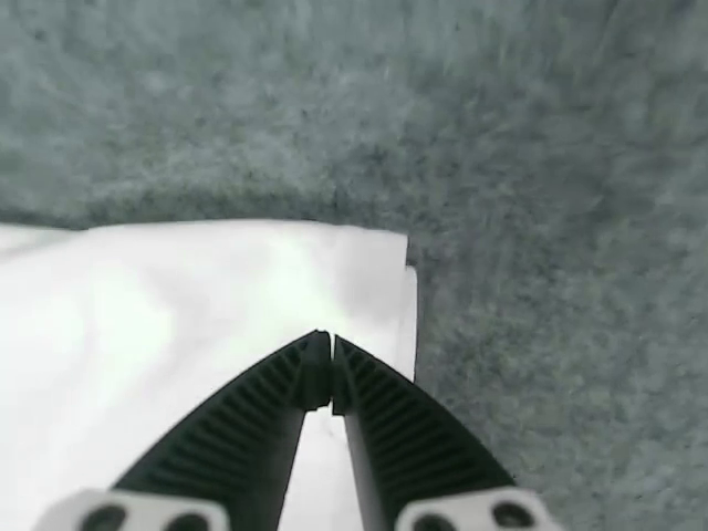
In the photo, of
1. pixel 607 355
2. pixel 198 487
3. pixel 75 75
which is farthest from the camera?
pixel 607 355

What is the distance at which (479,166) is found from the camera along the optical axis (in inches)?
5.85

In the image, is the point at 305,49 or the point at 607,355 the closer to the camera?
the point at 305,49

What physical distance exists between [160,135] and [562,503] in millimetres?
184

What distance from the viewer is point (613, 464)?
0.587 ft

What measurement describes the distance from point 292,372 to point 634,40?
0.426ft

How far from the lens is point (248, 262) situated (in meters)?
0.15

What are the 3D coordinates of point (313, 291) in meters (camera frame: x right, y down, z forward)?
(-0.016, 0.008, 0.158)

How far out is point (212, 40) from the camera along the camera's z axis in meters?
0.14

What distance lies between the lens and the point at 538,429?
0.17m

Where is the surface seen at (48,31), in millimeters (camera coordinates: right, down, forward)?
(-85, -63, 134)

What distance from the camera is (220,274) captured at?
6.10 inches

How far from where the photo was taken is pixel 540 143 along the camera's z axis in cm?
14.7

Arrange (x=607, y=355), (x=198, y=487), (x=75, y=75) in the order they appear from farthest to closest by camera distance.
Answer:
(x=607, y=355), (x=75, y=75), (x=198, y=487)

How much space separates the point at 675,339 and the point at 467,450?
115 mm

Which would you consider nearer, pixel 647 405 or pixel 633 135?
pixel 633 135

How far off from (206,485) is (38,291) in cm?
10.8

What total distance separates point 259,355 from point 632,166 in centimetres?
13.0

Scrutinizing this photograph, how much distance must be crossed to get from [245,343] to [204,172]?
2.18 inches

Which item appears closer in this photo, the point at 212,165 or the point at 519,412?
the point at 212,165

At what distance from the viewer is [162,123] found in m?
0.14

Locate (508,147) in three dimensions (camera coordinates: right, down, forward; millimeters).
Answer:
(42, -35, 147)

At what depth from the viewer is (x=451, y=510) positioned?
74mm
